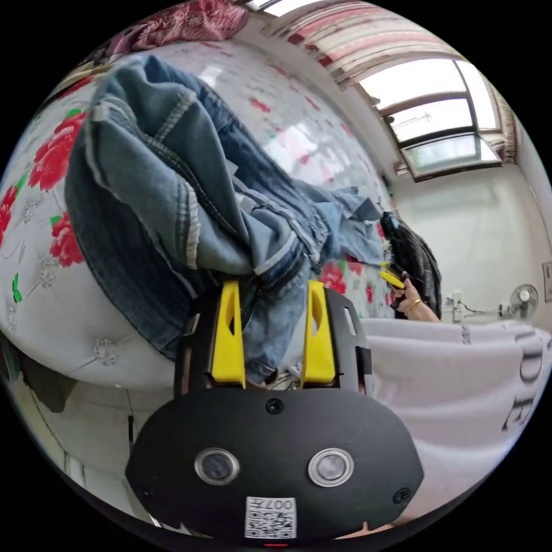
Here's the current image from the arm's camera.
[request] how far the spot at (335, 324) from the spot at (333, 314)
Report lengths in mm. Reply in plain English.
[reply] Straight line: 7 mm.
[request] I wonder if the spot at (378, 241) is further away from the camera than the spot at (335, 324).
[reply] yes
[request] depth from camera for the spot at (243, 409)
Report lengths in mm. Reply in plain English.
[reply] Looks like 44 mm.
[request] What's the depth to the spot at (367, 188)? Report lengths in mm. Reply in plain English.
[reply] About 771 mm.
